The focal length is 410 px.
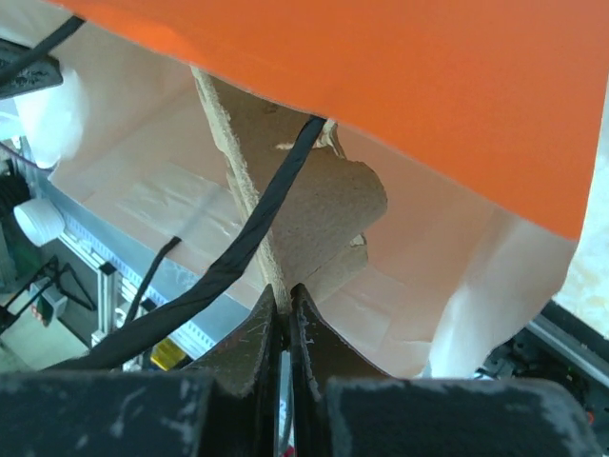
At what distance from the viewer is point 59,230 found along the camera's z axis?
2.892 feet

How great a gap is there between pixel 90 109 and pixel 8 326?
3419 mm

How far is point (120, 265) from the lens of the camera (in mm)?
841

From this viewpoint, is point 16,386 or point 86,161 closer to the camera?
point 16,386

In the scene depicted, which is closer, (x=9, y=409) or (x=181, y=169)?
(x=9, y=409)

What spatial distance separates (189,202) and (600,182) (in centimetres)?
31.5

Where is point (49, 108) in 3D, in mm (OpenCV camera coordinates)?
(-123, -58, 196)

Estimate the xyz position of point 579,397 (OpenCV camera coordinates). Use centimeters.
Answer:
(27.1, 16.6, 40.2)

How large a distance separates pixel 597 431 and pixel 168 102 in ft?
1.644

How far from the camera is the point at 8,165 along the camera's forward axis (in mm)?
888

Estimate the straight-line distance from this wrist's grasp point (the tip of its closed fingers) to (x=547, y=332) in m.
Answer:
0.372

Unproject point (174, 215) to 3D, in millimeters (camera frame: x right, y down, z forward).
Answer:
(-70, -7, 222)

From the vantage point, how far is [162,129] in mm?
239

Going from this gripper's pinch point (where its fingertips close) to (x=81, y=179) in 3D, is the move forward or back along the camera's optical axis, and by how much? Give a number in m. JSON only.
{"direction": "forward", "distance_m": 0.070}

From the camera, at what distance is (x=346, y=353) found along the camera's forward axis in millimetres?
84

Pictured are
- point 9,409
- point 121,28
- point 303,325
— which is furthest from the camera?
point 121,28

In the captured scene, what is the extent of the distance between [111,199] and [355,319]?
5.65 inches

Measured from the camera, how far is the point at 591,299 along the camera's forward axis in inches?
14.81

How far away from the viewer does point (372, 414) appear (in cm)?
3.1

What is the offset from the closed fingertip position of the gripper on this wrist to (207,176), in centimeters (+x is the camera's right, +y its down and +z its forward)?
(-4.8, -5.1, 8.2)

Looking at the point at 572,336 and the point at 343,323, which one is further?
the point at 572,336

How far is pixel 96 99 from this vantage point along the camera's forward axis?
0.208 m

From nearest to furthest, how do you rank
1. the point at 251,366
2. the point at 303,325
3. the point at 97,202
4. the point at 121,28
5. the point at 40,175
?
the point at 251,366 → the point at 303,325 → the point at 121,28 → the point at 97,202 → the point at 40,175

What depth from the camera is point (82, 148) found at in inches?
8.53

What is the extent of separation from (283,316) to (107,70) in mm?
166

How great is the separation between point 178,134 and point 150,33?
0.118m

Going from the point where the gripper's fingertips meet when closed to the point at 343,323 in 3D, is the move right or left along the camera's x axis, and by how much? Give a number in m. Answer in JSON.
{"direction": "right", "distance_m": 0.025}
